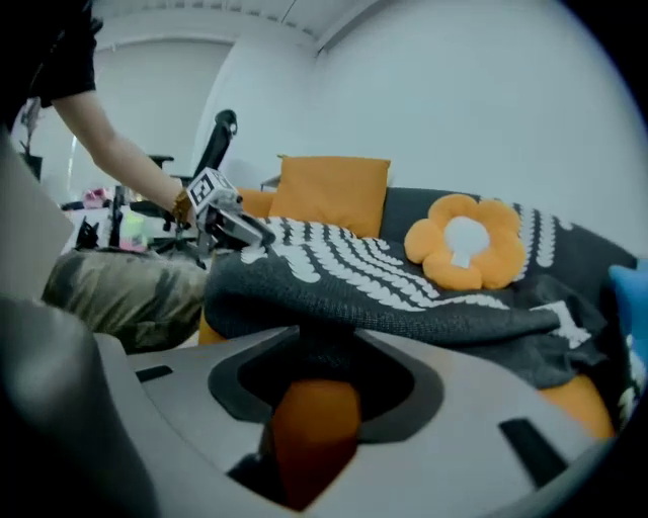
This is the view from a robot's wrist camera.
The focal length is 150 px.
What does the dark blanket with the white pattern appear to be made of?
Knitted or woven fabric.

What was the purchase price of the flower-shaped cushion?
The price of the cushion cannot be determined from the photo.

What depth would a depth sensor at the camera report for point (298, 229)? No need to be exact.
409 millimeters.

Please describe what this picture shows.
A wide-angle view past a gripper shows a sofa with a dark, white-patterned blanket and cushions on it, while a person at the left holds a device bearing a black-and-white marker over the blanket.

